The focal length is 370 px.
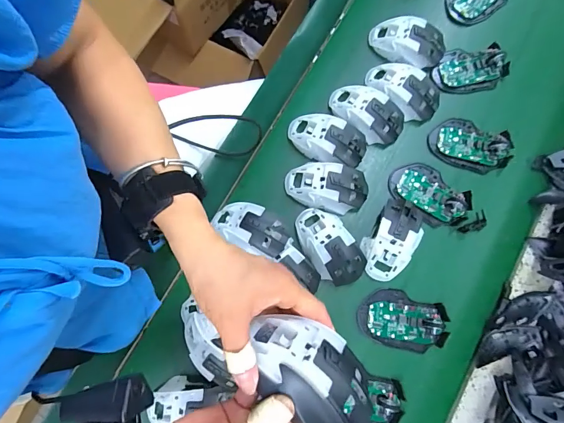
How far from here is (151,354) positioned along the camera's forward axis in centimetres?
48.7

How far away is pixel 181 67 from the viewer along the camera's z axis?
4.262 feet

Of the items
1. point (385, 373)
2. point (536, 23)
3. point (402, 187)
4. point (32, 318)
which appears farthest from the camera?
point (536, 23)

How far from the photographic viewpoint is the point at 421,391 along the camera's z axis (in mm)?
469

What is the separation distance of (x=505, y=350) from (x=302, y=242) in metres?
0.300

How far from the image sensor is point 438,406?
0.468 meters

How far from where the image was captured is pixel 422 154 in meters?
0.551

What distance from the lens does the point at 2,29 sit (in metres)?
0.151

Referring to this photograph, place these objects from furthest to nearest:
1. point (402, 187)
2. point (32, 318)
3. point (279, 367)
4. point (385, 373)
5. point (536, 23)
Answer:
1. point (536, 23)
2. point (402, 187)
3. point (385, 373)
4. point (279, 367)
5. point (32, 318)

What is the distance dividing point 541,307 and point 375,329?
0.222 metres

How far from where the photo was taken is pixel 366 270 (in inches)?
19.95

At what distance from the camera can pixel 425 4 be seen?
1.964ft

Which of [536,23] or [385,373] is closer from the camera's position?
[385,373]

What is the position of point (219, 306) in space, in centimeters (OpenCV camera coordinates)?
(-4.5, 6.7, 26.3)

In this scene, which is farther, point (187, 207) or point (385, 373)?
point (385, 373)

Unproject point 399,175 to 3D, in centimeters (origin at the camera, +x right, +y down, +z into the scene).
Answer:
(17.3, -5.3, 54.1)

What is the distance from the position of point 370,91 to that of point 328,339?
0.383 metres

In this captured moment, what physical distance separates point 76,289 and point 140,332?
279mm

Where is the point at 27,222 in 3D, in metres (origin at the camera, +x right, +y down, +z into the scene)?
(-0.136, 0.006, 0.196)

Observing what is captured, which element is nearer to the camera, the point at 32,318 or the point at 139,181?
the point at 32,318

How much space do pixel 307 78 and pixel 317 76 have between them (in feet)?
0.058

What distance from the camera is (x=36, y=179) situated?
19.5 cm

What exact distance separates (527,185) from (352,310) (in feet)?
1.036
